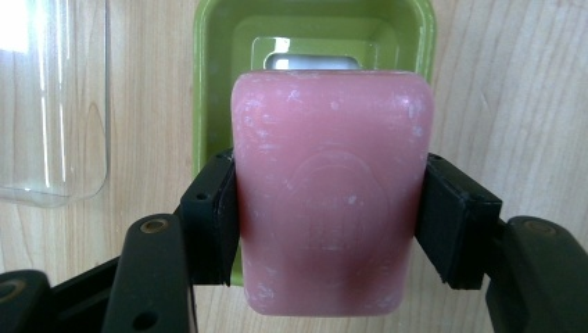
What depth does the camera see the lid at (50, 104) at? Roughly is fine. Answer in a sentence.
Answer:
The lid at (50, 104) is at a depth of 17 cm.
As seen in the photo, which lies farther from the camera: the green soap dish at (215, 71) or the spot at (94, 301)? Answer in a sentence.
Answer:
In terms of distance to the camera, between the green soap dish at (215, 71) and the spot at (94, 301) the larger belongs to the green soap dish at (215, 71).
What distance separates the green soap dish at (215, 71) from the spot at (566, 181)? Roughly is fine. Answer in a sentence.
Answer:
The Euclidean distance from the green soap dish at (215, 71) to the spot at (566, 181) measures 17 cm.
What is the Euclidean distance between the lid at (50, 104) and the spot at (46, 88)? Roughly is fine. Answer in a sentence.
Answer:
The distance of the lid at (50, 104) from the spot at (46, 88) is about 1 cm.
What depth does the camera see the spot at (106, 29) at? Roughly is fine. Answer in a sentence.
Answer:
The depth at the spot at (106, 29) is 16 cm.
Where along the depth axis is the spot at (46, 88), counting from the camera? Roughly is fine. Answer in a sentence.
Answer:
Relative to the camera, the spot at (46, 88) sits at a depth of 17 cm.
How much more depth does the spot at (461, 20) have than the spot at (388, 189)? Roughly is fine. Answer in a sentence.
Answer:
The spot at (461, 20) is farther from the camera than the spot at (388, 189) by 7 cm.
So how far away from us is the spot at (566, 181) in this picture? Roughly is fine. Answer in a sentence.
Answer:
Seen from the camera, the spot at (566, 181) lies at a depth of 14 cm.
